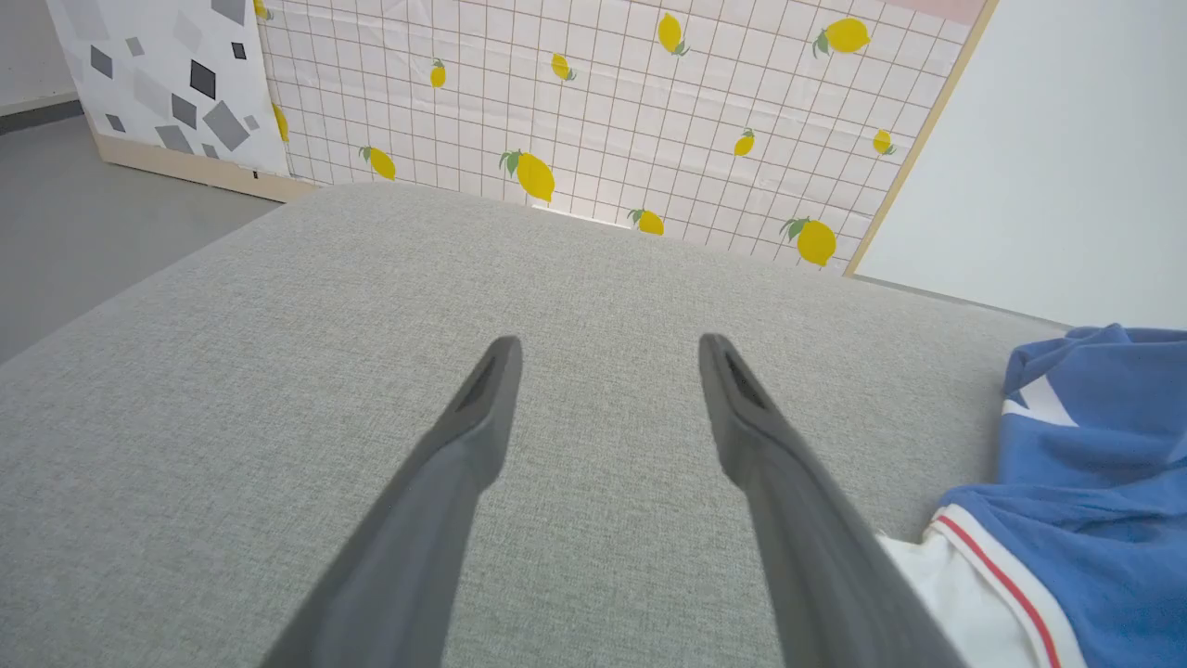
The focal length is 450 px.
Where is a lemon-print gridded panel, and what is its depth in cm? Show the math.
Pixel: (593, 112)
Edges: (289, 135), (925, 135)
Size in pixels = 925 - 289 = 636 px
Physical size ≈ 123.3 cm
Distance from the camera = focal length × physical size / size in pixels = 450 × 123.3 / 636 = 87.2 cm
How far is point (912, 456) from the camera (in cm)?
23.3
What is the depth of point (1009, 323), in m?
0.408
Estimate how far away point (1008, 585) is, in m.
0.166
